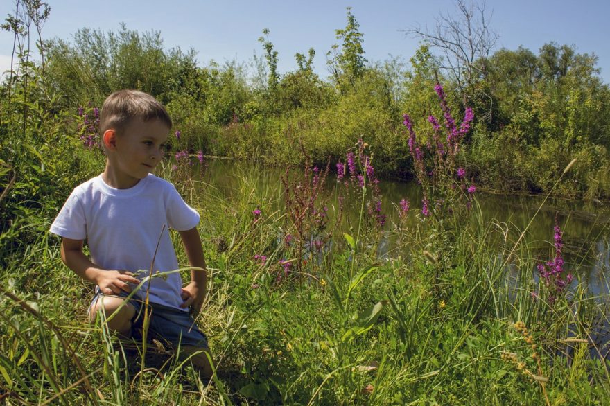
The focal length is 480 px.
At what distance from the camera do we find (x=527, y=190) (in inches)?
509

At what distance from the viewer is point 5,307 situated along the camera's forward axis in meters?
1.28

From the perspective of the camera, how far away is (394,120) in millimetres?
15664

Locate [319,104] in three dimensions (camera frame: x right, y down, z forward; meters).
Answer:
(0.63, -4.12, 20.34)

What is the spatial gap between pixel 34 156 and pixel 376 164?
11.7 m

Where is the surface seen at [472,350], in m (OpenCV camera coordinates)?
(0.64, 0.56, 1.84)

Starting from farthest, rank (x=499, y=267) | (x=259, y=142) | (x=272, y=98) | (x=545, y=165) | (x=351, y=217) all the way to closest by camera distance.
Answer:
(x=272, y=98), (x=259, y=142), (x=545, y=165), (x=351, y=217), (x=499, y=267)

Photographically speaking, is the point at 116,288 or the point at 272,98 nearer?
the point at 116,288

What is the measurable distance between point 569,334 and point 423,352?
2539 millimetres

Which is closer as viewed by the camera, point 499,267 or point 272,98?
point 499,267

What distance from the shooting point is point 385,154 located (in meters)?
13.9

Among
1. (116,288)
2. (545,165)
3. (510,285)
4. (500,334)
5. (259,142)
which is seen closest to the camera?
(116,288)

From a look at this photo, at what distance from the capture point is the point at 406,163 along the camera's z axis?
14.2m

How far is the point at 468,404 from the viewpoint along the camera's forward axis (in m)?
1.68

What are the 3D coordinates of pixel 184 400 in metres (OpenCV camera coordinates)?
(-0.39, 0.63, 1.55)

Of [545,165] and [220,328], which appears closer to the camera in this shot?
[220,328]

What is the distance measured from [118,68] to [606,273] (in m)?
24.3

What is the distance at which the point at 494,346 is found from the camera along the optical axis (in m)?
1.80

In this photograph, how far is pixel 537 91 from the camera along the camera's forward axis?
1673 centimetres

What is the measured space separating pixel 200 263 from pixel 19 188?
128 centimetres

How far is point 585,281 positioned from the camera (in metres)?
4.29

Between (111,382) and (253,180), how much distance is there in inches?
129

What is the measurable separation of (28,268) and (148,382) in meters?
0.97
